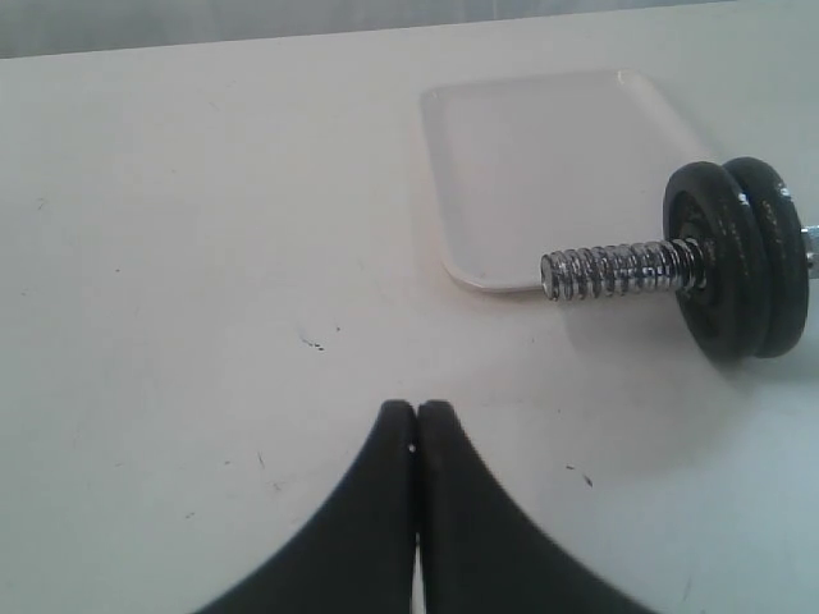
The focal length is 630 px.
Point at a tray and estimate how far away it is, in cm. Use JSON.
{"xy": [550, 166], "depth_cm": 44.2}
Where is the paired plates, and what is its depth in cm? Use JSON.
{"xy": [742, 255], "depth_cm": 26.1}
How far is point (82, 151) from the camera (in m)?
0.486
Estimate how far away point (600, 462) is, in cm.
27.0
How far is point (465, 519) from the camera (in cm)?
7.7
